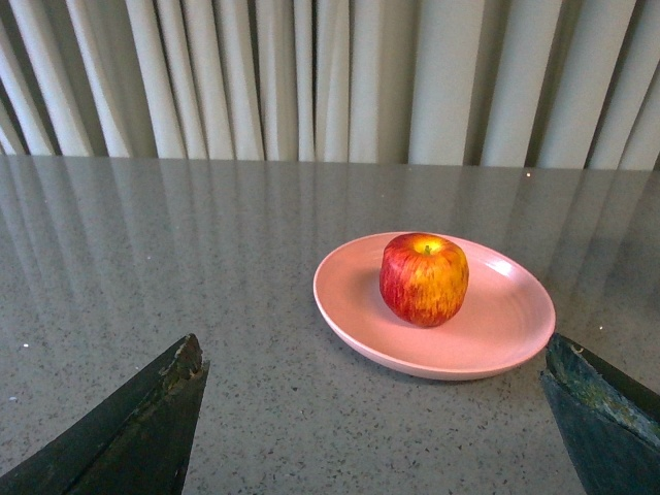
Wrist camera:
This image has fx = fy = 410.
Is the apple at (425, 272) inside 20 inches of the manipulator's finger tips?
Yes
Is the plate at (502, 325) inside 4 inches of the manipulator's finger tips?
No
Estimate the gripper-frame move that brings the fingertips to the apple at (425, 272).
Right 2.4 inches; down 3.6 inches; forward 6.8 inches
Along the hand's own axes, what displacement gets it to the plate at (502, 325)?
Right 5.1 inches; down 5.7 inches; forward 7.1 inches
